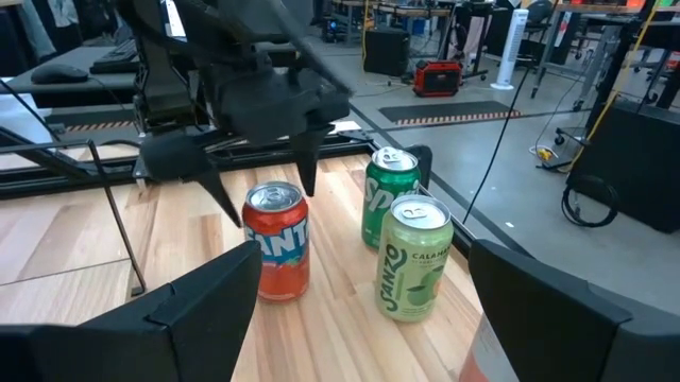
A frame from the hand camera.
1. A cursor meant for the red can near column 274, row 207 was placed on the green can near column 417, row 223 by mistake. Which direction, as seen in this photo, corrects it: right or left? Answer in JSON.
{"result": "left"}
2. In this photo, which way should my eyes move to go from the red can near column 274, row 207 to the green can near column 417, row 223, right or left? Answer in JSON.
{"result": "right"}
